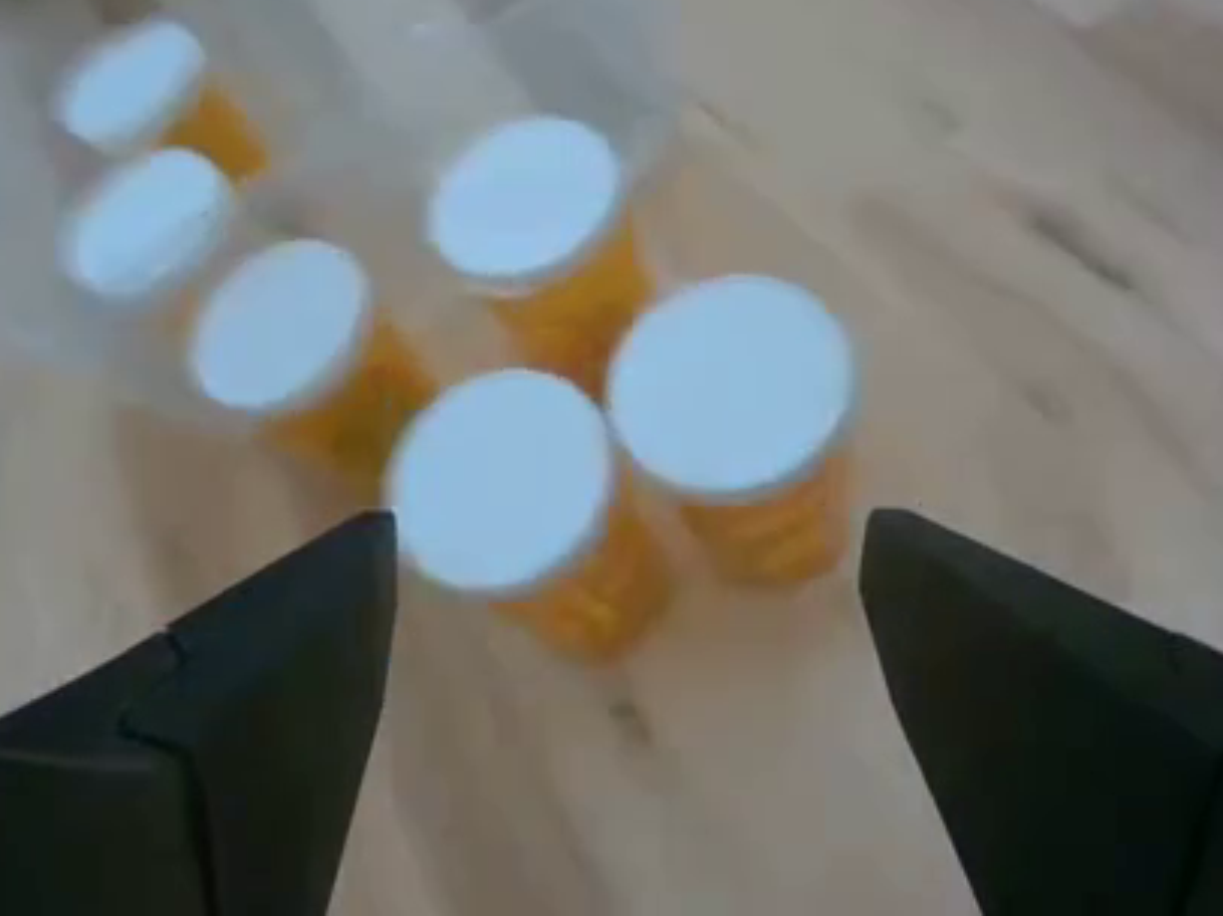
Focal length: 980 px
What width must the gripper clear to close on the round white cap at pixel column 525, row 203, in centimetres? approximately 4.4 centimetres
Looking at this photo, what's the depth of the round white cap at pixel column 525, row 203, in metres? approximately 0.217 metres
